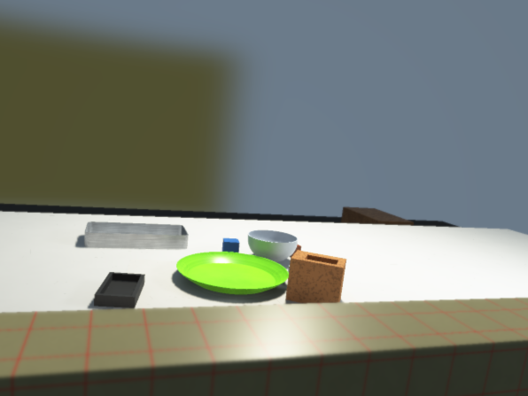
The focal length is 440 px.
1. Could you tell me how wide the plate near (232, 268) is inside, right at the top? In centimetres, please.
16.2 centimeters
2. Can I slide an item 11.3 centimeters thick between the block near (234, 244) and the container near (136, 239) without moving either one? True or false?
false
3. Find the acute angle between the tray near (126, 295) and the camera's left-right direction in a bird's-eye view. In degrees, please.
83°
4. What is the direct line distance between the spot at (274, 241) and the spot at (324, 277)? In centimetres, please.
23.5 centimeters
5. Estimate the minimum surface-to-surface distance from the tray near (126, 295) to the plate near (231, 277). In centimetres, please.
4.6 centimeters
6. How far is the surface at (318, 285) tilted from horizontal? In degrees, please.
90°
